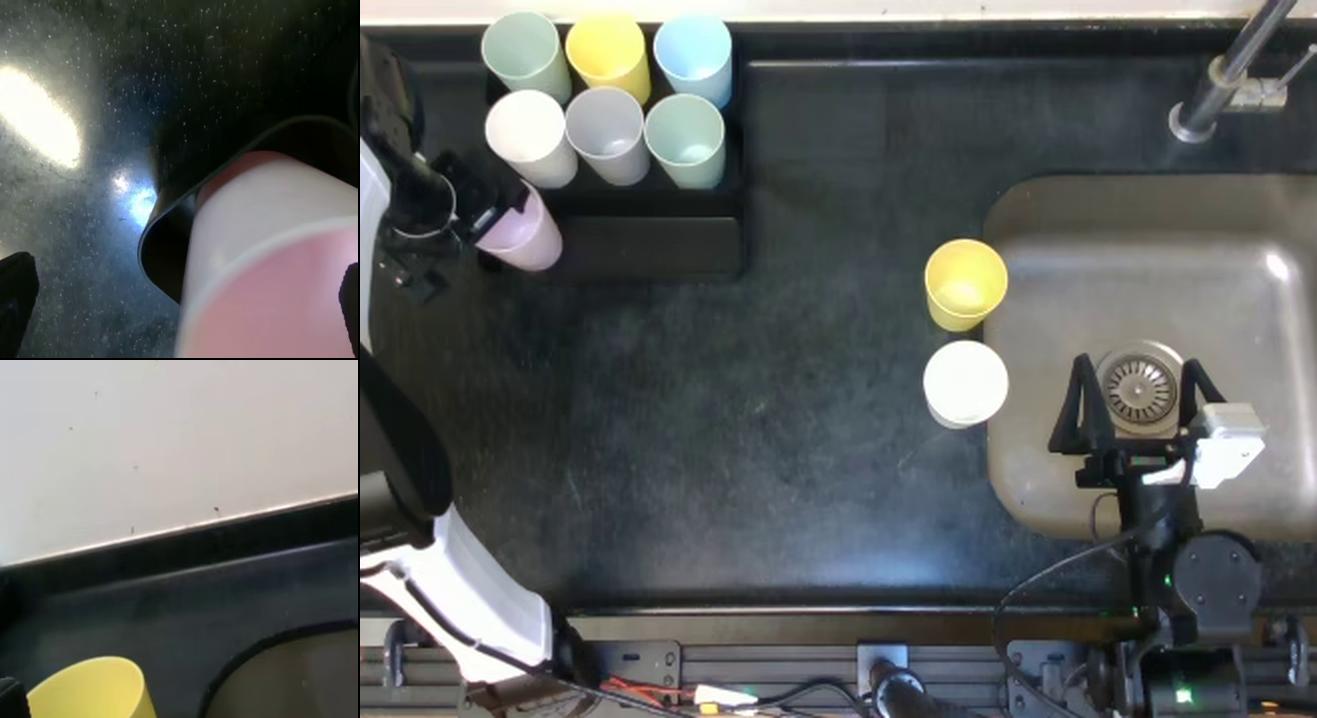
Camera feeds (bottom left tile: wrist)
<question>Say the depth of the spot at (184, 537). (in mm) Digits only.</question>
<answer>503</answer>
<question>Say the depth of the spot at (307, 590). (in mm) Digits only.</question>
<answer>405</answer>
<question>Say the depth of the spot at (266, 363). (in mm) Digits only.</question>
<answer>429</answer>
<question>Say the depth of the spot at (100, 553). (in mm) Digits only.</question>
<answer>533</answer>
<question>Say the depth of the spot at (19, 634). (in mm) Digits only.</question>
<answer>513</answer>
